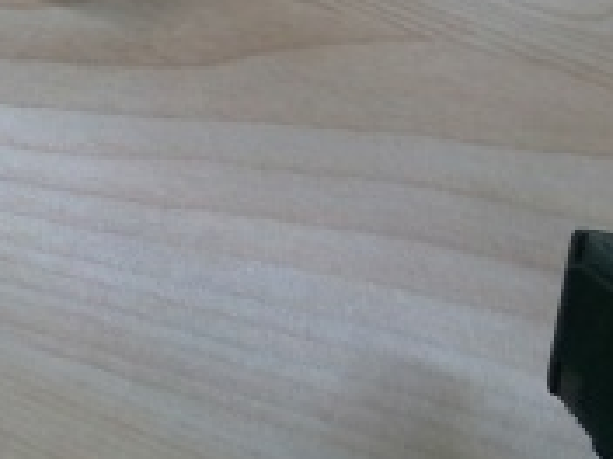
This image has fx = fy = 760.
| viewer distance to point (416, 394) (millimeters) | 132 |
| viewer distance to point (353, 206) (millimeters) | 143 |
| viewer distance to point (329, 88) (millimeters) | 152 |
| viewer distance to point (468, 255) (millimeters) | 142 |
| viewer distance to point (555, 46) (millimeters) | 160 |
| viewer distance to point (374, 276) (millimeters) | 139 |
